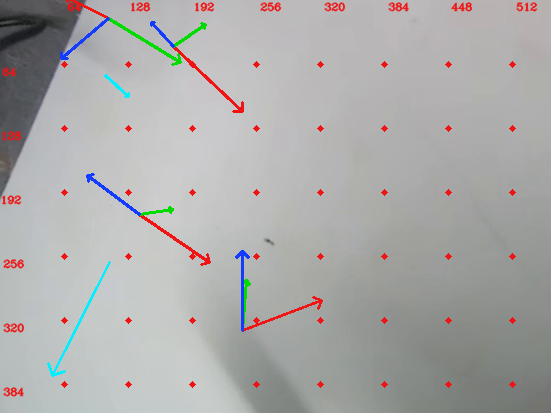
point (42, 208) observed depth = 156 millimetres
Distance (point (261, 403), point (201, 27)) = 85 millimetres
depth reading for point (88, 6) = 144 millimetres
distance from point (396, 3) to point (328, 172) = 36 millimetres
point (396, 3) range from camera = 105 millimetres
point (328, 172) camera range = 114 millimetres
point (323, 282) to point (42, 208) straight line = 90 millimetres
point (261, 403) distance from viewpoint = 124 millimetres
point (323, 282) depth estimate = 116 millimetres
